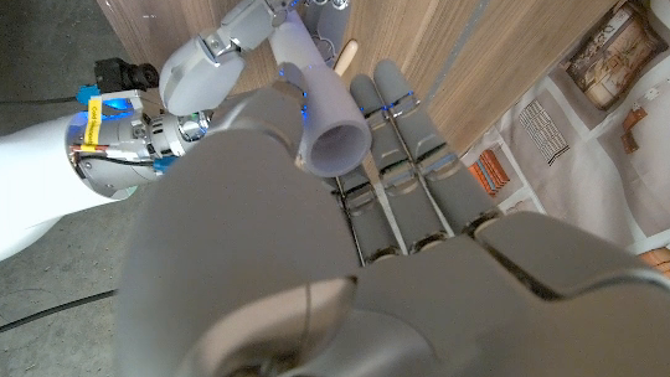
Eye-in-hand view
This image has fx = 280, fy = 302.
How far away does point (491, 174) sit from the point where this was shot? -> 77.7 cm
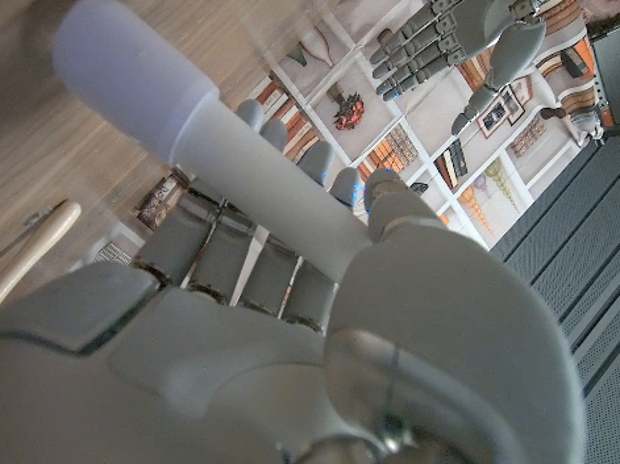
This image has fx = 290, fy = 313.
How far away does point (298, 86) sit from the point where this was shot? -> 74.3 cm
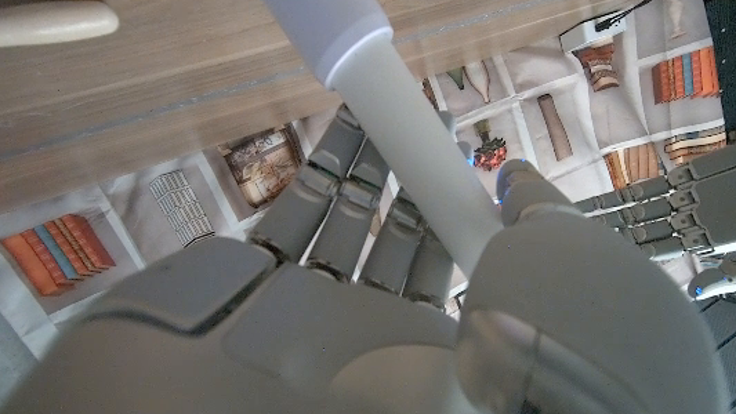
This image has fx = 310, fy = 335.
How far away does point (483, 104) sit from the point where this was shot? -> 72.5 cm
